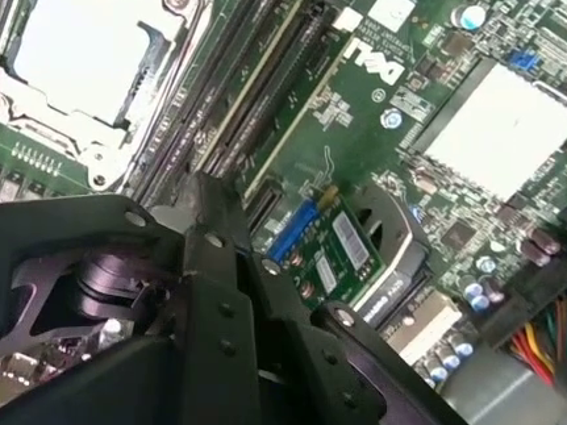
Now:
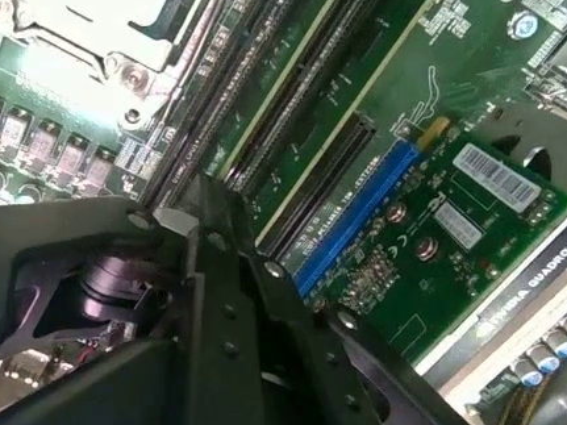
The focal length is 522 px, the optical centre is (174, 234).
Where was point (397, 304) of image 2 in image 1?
hidden
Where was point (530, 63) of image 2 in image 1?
[401, 145]
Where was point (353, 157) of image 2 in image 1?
[270, 212]
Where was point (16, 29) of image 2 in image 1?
[11, 119]
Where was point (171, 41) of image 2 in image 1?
[126, 129]
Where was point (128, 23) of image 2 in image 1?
[93, 117]
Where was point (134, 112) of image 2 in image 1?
[101, 177]
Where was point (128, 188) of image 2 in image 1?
hidden
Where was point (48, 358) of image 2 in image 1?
[36, 362]
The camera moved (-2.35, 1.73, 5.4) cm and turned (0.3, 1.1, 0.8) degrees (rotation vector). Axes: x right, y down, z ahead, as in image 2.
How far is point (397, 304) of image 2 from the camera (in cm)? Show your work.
Same point in image 1: hidden, so can't triangulate
Estimated depth ≈ 14.6 cm
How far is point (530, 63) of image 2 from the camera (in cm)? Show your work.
Same point in image 1: (401, 145)
Lens distortion: too large to triangulate
Estimated depth ≈ 16.4 cm
